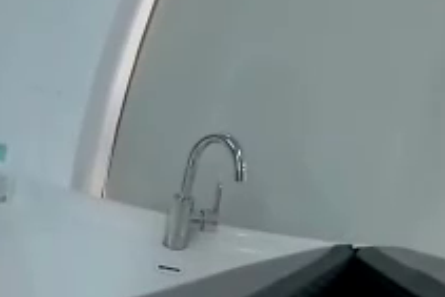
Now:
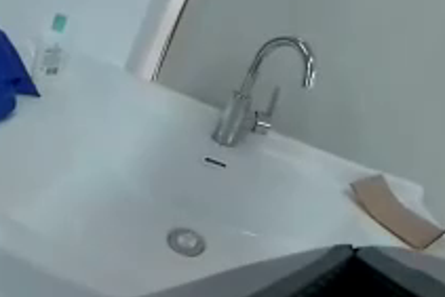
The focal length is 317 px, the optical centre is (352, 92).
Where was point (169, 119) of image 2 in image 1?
[119, 231]
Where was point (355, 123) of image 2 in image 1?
[310, 198]
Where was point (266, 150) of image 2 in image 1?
[219, 246]
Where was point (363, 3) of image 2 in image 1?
[294, 81]
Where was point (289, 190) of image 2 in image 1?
hidden
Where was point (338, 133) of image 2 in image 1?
[296, 212]
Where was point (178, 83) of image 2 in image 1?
[122, 194]
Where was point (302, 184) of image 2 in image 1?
hidden
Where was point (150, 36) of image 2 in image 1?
[91, 150]
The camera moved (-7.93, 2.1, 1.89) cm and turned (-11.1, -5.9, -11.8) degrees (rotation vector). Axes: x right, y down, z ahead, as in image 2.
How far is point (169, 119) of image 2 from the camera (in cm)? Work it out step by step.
Same point in image 1: (119, 231)
Lens distortion: too large to triangulate
Depth: about 58.8 cm
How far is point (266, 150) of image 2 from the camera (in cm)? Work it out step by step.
Same point in image 1: (219, 246)
Lens distortion: too large to triangulate
Depth: about 66.6 cm
